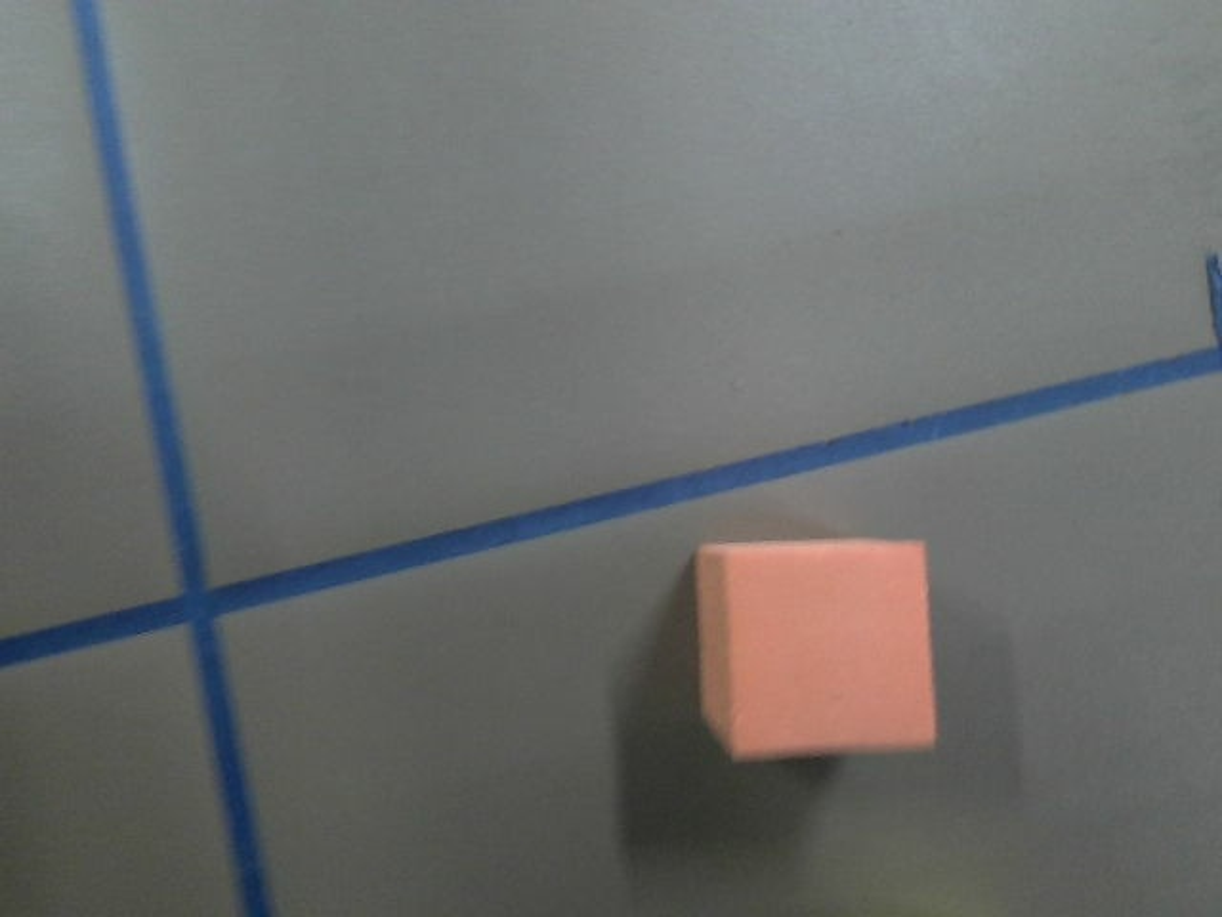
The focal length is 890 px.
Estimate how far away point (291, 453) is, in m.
0.32
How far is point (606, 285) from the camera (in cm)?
33.4
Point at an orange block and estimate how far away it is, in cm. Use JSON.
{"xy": [816, 660], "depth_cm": 26.7}
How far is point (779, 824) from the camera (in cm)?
32.2
